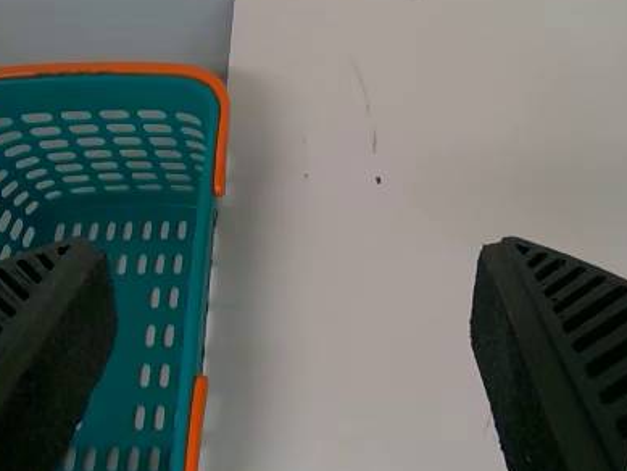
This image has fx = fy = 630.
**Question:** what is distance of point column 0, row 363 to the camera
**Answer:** 8.6 centimetres.

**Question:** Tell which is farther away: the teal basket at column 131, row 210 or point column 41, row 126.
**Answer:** The teal basket at column 131, row 210.

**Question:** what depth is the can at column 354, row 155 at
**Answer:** Not in the image.

